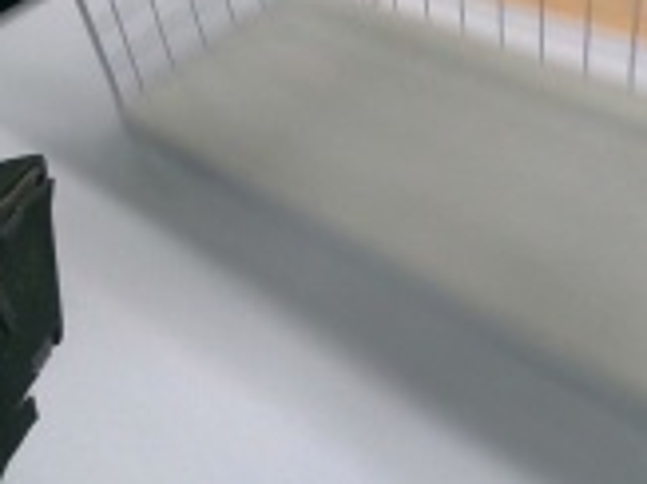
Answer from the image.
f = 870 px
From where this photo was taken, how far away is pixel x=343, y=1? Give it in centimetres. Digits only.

50.6

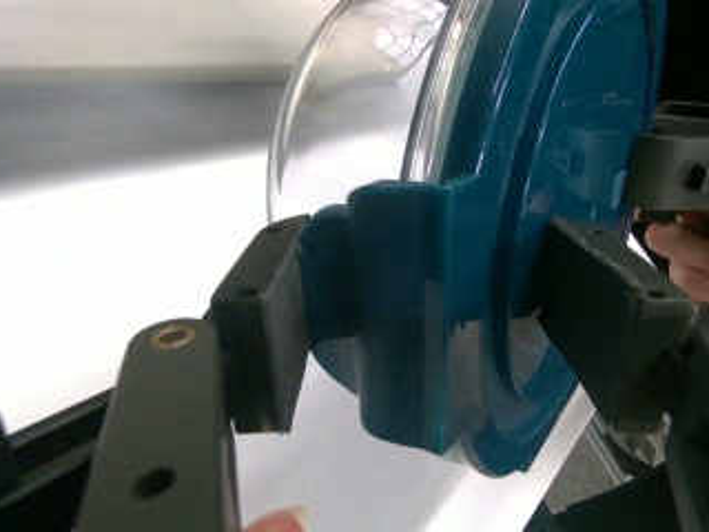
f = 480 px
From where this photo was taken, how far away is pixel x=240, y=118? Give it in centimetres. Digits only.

27.7

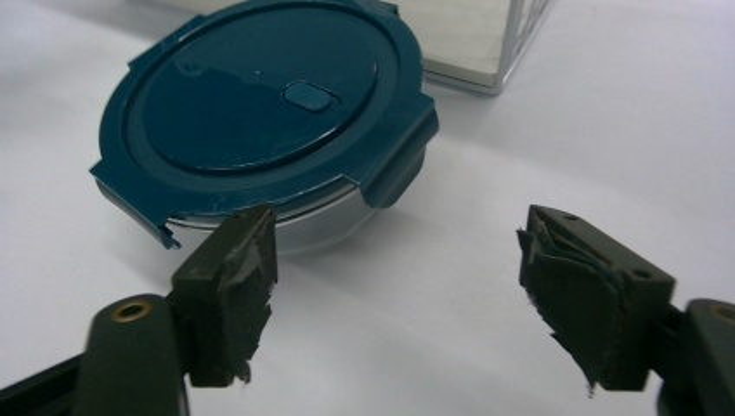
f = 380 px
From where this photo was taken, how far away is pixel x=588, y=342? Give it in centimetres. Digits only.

7.6

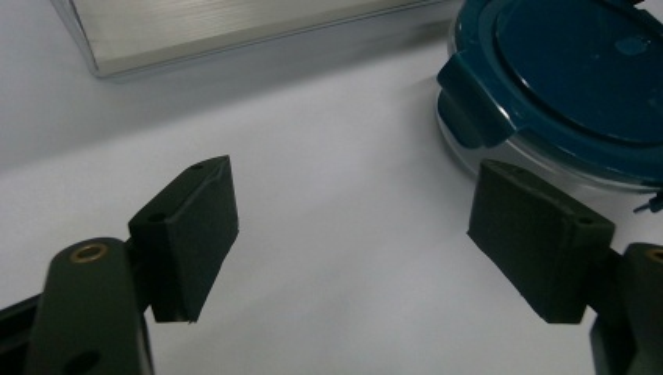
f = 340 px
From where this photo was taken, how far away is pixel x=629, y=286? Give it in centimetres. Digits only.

6.4

